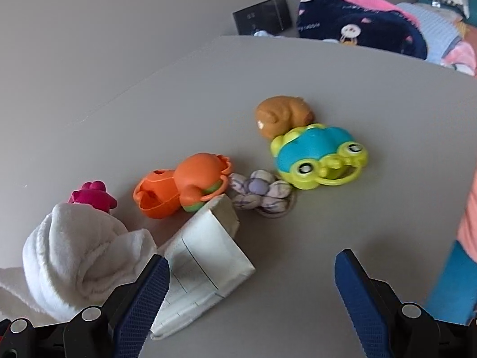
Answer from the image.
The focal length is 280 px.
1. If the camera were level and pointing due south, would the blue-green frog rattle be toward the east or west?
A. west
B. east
A. west
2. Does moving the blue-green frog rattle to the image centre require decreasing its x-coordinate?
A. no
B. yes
B. yes
